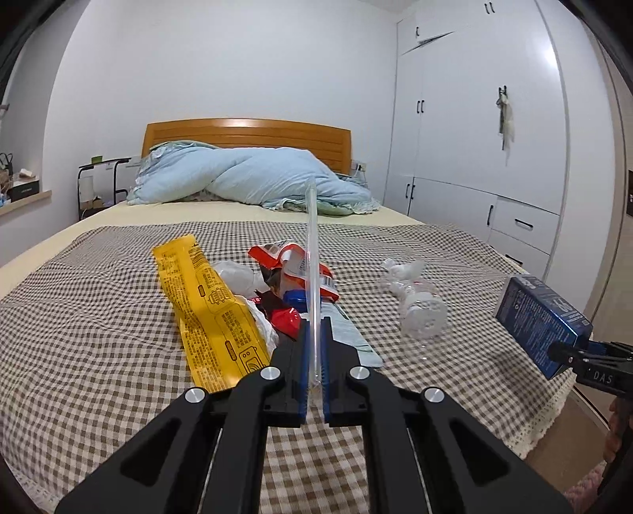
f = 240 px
The yellow wrapper located at [209, 308] or the rumpled light blue duvet located at [253, 178], which one's closer?

the yellow wrapper

Which one is closer to the lens, point [300, 71] or the red-and-white wrapper located at [292, 260], in this image?

the red-and-white wrapper located at [292, 260]

Please determine how far apart point [332, 390] and the wooden headboard located at [245, 138] are.

80.1 inches

The wooden headboard located at [245, 138] — depth?

67.6 inches

Range to the small red wrapper located at [285, 321]?

8.4 inches

Which object has the greater depth, point [182, 223] or the pale blue packet located at [350, 336]?

point [182, 223]

Could you estimate how far point [350, 312] is from the camera?

14.7 inches

Which of point [332, 390] or point [504, 397] is the shorter distance from the camera?

point [332, 390]

